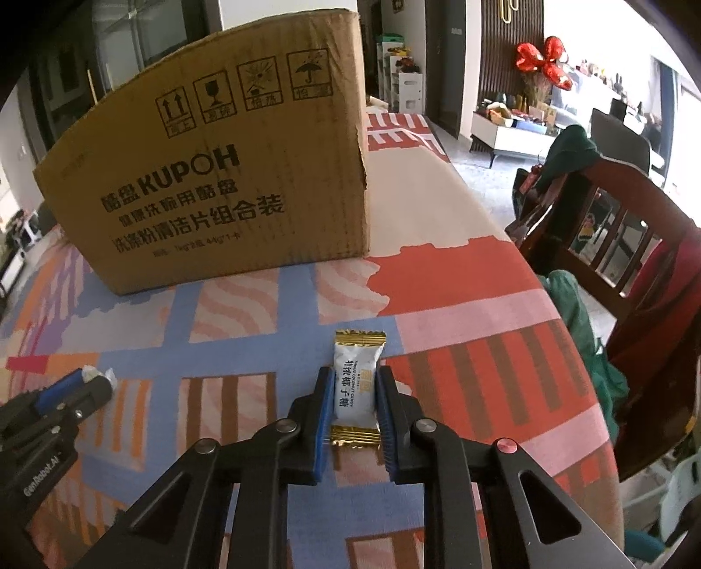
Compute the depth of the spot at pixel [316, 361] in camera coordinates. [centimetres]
13.5 cm

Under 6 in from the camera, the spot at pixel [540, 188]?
no

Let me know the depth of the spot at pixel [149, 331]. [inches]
6.0 in

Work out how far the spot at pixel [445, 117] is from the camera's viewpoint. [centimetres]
234.1 cm

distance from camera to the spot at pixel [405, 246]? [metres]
0.181 m

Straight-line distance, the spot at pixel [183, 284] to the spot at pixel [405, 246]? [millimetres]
168 mm

